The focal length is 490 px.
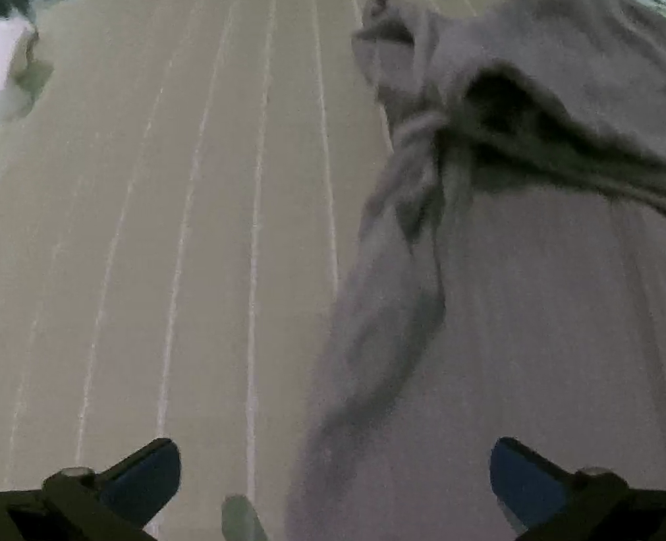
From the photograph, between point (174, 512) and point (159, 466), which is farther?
point (174, 512)

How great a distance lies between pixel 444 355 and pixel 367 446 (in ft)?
0.162

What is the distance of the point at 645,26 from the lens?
0.281 meters

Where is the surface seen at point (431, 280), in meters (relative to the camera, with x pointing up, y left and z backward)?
(-0.004, -0.041, -0.203)

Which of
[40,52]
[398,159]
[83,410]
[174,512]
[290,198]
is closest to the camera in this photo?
[174,512]

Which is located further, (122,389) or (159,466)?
(122,389)

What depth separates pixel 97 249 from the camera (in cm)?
23.9

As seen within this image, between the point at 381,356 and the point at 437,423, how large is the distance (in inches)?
1.35

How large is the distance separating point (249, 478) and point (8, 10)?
569 millimetres

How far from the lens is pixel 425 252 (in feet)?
0.687

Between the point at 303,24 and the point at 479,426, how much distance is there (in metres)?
0.346

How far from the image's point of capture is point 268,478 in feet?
0.566

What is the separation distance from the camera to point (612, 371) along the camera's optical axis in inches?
7.45

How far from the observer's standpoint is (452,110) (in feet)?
0.724

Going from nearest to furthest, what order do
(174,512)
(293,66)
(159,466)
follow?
(159,466)
(174,512)
(293,66)

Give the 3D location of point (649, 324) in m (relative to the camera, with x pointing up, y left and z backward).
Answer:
(-0.022, -0.154, -0.203)

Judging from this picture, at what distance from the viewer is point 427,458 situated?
171 millimetres

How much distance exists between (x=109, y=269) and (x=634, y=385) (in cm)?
25.7

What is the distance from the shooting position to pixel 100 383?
0.639ft

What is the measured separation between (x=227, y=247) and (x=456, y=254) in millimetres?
109

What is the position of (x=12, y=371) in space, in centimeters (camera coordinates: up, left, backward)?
(-4.5, 15.6, -19.7)

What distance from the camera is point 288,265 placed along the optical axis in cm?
23.0

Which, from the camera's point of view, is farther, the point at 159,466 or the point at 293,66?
the point at 293,66
